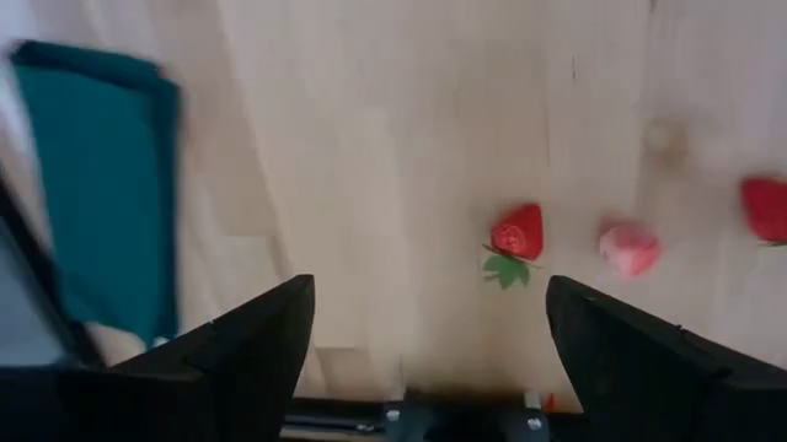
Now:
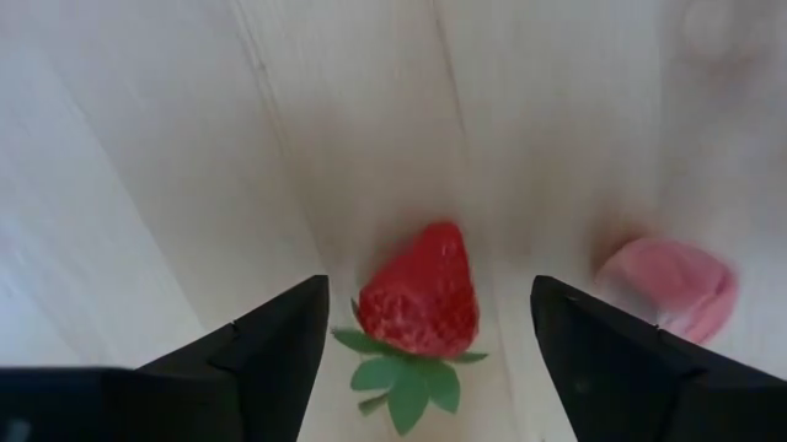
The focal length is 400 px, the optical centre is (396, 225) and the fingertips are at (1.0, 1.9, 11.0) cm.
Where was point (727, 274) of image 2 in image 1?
[655, 241]
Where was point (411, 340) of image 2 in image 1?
[515, 246]
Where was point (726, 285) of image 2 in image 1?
[653, 246]
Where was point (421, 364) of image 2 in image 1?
[515, 261]
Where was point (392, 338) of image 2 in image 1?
[507, 245]
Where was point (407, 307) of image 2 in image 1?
[516, 234]
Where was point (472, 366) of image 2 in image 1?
[537, 270]
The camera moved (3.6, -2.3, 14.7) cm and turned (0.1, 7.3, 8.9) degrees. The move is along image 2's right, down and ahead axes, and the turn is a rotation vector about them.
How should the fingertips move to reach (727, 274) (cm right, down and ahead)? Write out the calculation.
Match in image 1: (655, 241)
Lens distortion: small
With the camera's turn undone = (655, 241) rotated by (-0.1, -7.3, -8.9) degrees = (587, 207)
Parallax in x = 587 - 727 = -140 px
Pixels from centre = 587 - 396 = 191 px
Depth = (focal length * move right - pixels from centre * move ahead) / parallax = (400 * 3.6 - 191 * 14.7) / (-140) = (1440 - 2807.7) / (-140) = -1367.7 / (-140) = 9.8 cm
Right of the camera = (x - centre x) * depth / focal length = (727 - 396) * 9.8 / 400 = 8.1 cm
Down from the camera = (y - centre y) * depth / focal length = (274 - 225) * 9.8 / 400 = 1.2 cm
From the fingertips = (right, down, depth) - fingertips = (8.1, 1.2, 9.8) - (1.0, 1.9, 11.0) = (7.1, -0.7, -1.2) cm
Is that point where the fingertips would close? no
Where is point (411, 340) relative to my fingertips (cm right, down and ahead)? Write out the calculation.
Match in image 1: (515, 246)
Lens distortion: small
With the camera's turn undone = (515, 246) rotated by (-0.1, -7.3, -8.9) degrees = (463, 232)
Parallax in y = 232 - 340 = -108 px
Pixels from centre = 232 - 225 = 7 px
Depth = (focal length * move down - pixels from centre * move ahead) / parallax = (400 * (-2.3) - 7 * 14.7) / (-108) = (-920 - 102.9) / (-108) = -1022.9 / (-108) = 9.5 cm
Right of the camera = (x - centre x) * depth / focal length = (411 - 396) * 9.5 / 400 = 0.4 cm
Down from the camera = (y - centre y) * depth / focal length = (340 - 225) * 9.5 / 400 = 2.7 cm
From the fingertips = (right, down, depth) - fingertips = (0.4, 2.7, 9.5) - (1.0, 1.9, 11.0) = (-0.6, 0.8, -1.5) cm
Is that point where the fingertips would close? yes
